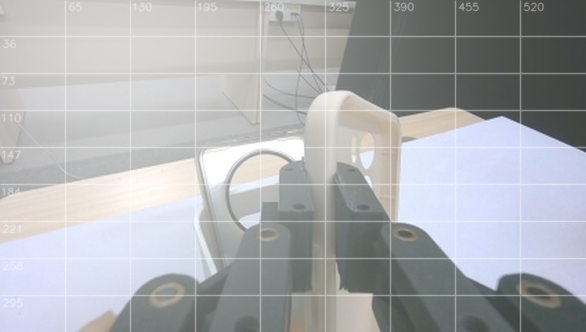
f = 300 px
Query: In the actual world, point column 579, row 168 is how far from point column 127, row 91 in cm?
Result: 225 cm
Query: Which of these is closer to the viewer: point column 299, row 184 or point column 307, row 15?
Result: point column 299, row 184
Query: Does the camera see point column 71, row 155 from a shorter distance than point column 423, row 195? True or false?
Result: false
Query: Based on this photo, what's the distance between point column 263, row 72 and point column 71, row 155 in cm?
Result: 102 cm
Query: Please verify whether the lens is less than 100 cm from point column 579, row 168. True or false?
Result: true
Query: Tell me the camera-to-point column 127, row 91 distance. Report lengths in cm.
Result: 201 cm
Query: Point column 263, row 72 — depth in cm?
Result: 163 cm
